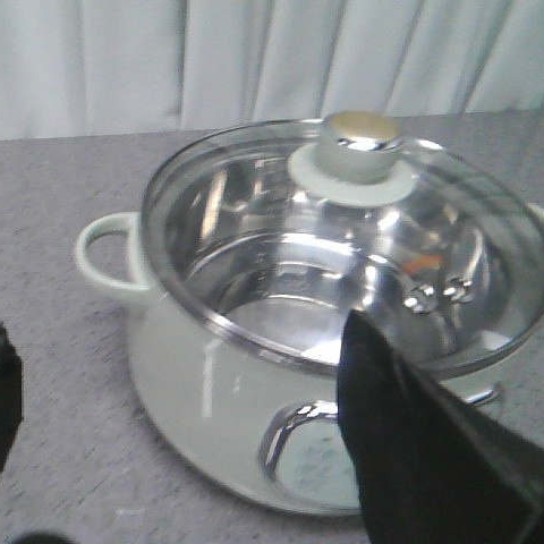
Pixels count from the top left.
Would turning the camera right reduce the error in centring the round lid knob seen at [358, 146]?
Yes.
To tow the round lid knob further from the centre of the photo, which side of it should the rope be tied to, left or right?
Right.
